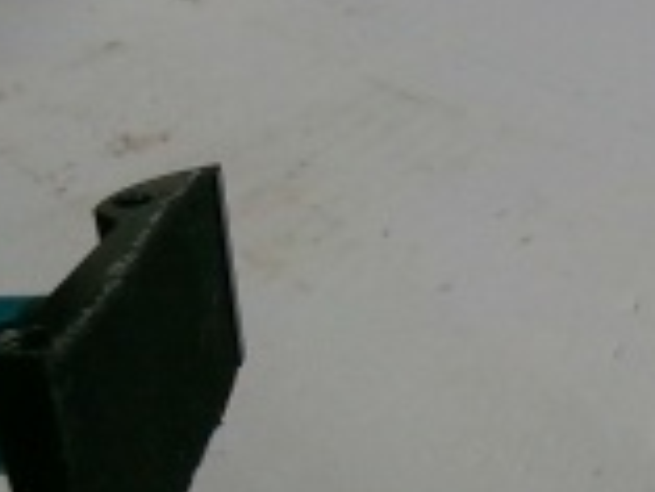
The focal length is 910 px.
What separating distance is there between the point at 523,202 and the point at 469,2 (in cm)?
14.4

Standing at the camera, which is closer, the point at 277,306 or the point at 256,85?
the point at 277,306

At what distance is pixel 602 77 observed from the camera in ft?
1.134

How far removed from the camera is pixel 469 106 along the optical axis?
339mm

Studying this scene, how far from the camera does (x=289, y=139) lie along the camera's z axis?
13.12 inches

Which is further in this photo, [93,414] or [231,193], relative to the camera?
[231,193]

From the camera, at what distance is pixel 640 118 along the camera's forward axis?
1.057 feet

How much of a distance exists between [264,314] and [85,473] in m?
0.191

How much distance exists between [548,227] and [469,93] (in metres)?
0.083

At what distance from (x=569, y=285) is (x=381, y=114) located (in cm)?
11.1

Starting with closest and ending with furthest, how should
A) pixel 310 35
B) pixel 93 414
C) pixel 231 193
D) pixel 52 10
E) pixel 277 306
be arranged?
pixel 93 414, pixel 277 306, pixel 231 193, pixel 310 35, pixel 52 10

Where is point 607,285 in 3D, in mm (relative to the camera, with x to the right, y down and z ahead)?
(83, 12, 260)

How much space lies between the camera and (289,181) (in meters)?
0.315

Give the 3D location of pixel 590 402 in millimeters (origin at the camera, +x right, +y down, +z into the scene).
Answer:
(69, 41, 229)

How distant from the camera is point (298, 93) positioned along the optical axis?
1.171 feet

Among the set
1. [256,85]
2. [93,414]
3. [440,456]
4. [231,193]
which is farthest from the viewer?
[256,85]

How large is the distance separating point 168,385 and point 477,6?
337 mm

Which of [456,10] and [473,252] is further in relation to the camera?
[456,10]

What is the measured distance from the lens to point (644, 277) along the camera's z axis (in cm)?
26.1

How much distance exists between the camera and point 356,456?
0.743 feet

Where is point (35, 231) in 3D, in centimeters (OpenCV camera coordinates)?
(-9.1, -0.4, 31.0)

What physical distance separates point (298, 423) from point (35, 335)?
0.166 metres

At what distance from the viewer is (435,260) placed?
0.907 feet
